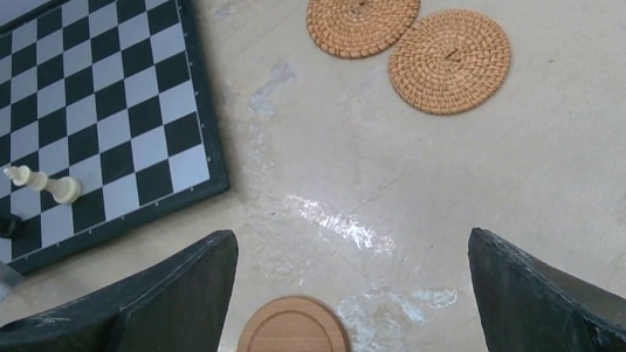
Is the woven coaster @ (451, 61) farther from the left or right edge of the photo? Left
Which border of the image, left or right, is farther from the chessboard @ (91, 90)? Right
